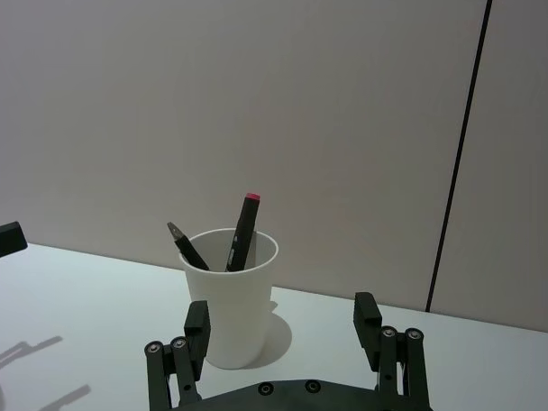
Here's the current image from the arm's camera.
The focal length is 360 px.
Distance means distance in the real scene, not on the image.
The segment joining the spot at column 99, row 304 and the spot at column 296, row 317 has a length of 237 mm.
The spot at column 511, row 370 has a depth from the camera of 331 mm.
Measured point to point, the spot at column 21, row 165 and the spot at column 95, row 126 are 158 mm apart.
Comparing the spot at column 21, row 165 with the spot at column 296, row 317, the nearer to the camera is the spot at column 296, row 317.
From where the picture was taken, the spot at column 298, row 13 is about 338 mm away.
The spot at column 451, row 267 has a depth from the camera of 391 mm.
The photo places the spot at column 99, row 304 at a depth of 423 mm.
